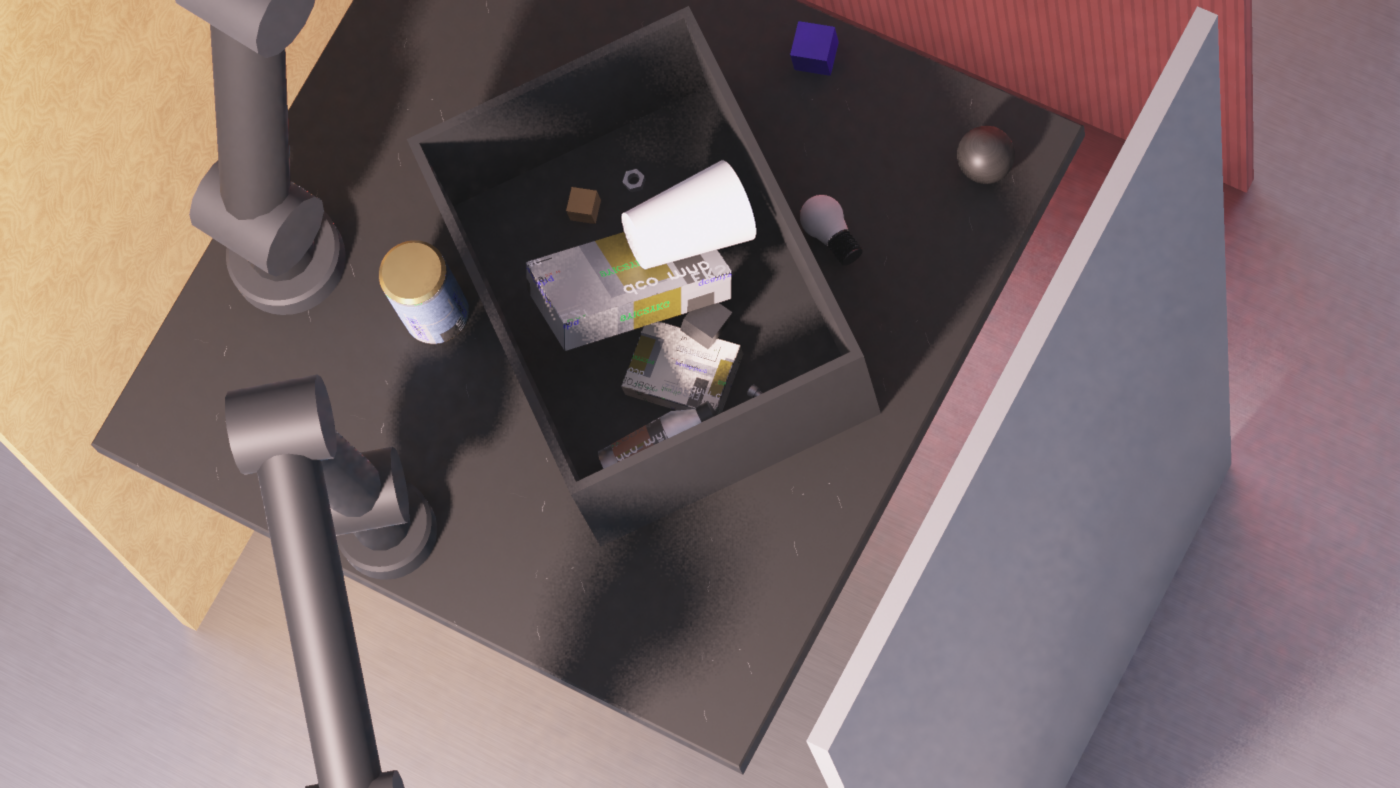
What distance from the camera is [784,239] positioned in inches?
150.20

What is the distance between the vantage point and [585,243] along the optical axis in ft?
12.65

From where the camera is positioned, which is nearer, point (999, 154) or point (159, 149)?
point (999, 154)

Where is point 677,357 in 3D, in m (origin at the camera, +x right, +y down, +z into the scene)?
(-0.022, -0.035, 3.774)

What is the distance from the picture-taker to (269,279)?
3855mm

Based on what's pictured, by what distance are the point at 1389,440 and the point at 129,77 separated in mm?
1609

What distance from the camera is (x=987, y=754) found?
13.076 feet

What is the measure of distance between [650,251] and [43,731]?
4.676ft

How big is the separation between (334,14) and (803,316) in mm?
833

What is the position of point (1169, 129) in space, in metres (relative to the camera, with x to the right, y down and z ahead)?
(0.417, -0.235, 3.456)

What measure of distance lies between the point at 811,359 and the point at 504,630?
1.304 ft

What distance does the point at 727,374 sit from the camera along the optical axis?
3761 millimetres

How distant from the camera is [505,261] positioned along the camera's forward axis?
12.669 feet

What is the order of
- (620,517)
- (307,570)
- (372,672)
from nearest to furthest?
(307,570) → (620,517) → (372,672)

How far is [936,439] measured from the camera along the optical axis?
4.72m

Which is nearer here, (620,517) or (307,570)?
(307,570)

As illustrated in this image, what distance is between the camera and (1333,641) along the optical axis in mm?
4576
